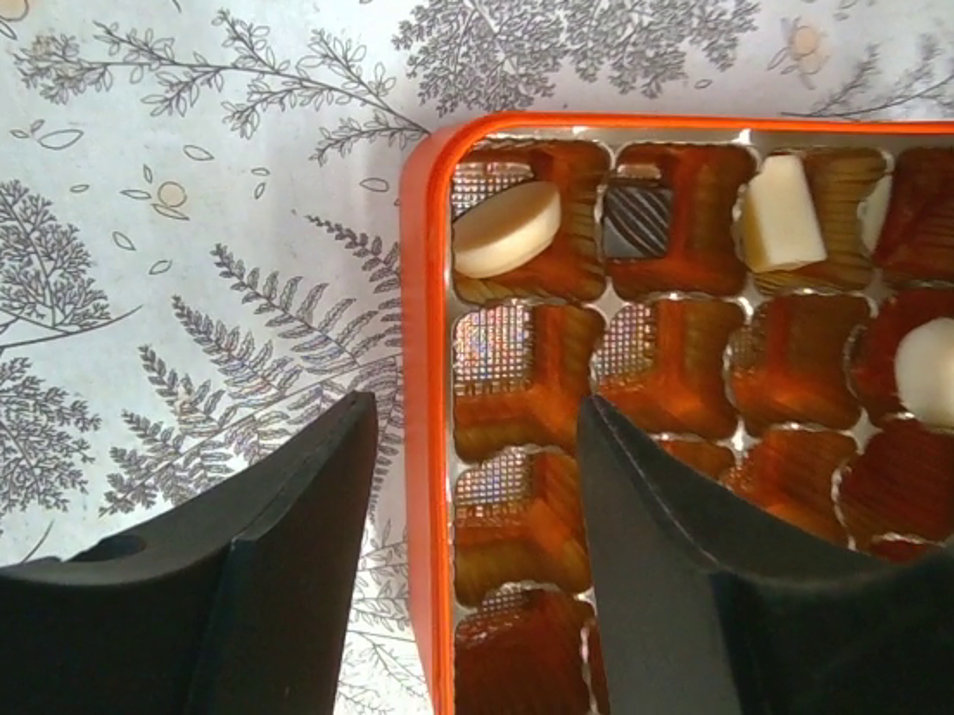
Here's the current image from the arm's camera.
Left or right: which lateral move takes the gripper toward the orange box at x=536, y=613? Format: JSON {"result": "right"}
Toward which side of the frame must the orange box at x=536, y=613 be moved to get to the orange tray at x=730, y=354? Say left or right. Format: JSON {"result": "right"}
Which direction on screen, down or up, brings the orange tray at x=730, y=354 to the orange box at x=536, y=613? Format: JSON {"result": "down"}
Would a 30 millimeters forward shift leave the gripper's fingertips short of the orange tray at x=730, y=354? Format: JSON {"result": true}
